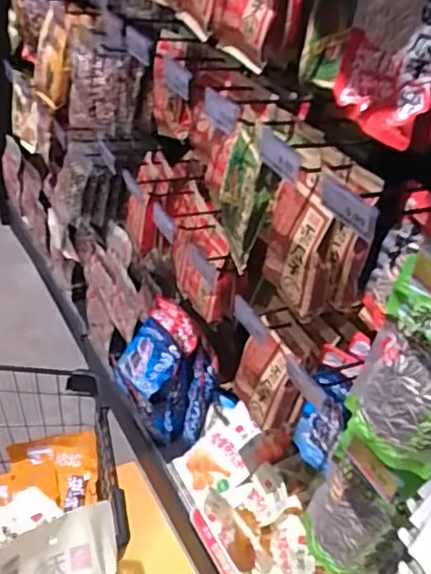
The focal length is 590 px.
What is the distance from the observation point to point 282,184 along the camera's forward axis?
36.48 inches

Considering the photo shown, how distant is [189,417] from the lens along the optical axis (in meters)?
1.454

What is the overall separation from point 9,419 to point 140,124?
0.995 meters

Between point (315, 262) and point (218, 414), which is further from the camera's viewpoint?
point (218, 414)

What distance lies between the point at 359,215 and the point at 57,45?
117.9cm

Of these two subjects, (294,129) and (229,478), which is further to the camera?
(229,478)

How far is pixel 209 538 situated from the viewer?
4.034 feet

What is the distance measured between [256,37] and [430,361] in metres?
0.624

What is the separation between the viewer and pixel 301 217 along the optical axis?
2.947 feet

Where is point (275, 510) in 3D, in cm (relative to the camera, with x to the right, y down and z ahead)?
(12.7, 47.0, 119.6)

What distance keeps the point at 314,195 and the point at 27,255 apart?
161.2 centimetres

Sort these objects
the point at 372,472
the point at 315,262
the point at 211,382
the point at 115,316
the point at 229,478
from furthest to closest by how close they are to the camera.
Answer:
the point at 115,316
the point at 211,382
the point at 229,478
the point at 315,262
the point at 372,472

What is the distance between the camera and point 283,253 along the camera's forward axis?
0.944 metres

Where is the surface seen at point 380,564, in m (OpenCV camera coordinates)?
(0.250, 0.422, 0.861)

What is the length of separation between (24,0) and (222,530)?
61.64 inches

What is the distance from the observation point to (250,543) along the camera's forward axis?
45.38 inches

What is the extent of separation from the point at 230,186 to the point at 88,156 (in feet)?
2.481

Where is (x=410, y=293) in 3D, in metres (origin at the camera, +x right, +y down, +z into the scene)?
(0.234, 0.009, 0.705)

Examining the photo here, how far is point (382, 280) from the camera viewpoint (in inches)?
36.84

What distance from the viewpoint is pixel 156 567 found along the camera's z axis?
53.77 inches

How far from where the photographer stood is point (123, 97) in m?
1.600

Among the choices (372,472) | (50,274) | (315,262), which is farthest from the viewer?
(50,274)

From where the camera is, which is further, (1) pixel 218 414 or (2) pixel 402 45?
(1) pixel 218 414
